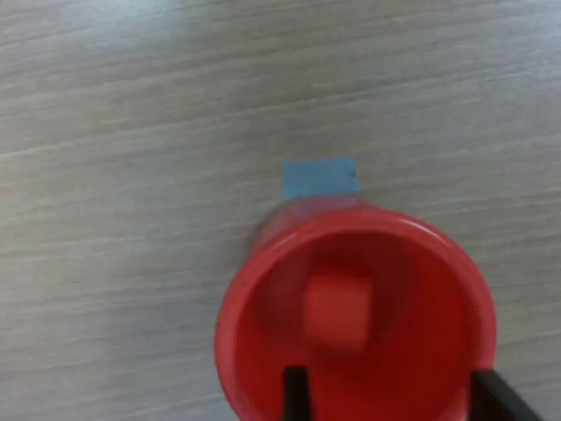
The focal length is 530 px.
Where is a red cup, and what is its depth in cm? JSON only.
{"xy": [431, 324], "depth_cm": 22.1}
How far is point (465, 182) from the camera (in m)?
0.25
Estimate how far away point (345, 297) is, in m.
0.23
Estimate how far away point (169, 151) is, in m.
0.24
